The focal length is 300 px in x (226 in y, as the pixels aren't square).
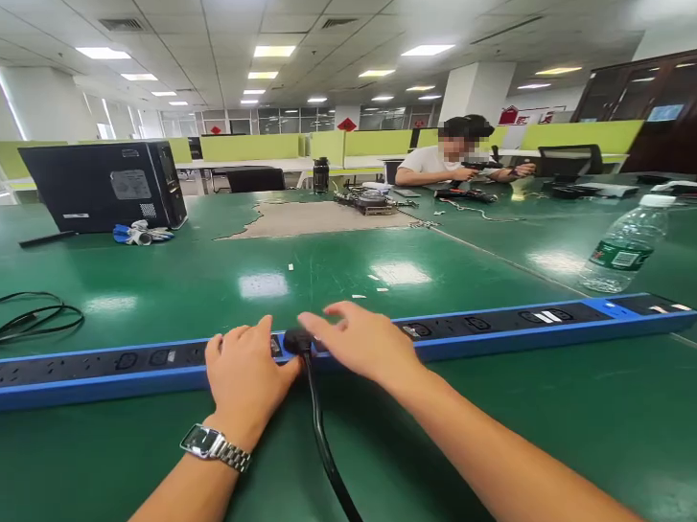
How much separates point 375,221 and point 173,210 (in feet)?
2.275

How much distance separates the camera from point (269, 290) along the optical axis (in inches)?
23.43

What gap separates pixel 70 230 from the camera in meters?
0.869

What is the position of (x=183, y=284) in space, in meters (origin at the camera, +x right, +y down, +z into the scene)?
(-0.356, 0.072, 0.600)

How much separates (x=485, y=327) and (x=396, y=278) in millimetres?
225

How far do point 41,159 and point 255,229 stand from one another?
74.8cm

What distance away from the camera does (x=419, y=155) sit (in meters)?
1.959

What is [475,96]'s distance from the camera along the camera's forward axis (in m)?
8.096

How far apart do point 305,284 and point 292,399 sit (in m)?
0.311

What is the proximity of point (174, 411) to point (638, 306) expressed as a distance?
692 millimetres

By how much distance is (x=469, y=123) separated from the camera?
186.1 cm

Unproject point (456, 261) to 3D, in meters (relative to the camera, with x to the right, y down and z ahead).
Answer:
(0.240, -0.002, 0.797)

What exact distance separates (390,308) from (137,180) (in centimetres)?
88.2

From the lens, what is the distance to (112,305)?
19.33 inches

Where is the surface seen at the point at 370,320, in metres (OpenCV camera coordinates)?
(0.019, 0.079, 0.329)

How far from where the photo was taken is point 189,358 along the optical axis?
34.8cm

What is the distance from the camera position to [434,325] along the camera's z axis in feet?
1.565

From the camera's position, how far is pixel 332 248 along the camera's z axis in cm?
81.5
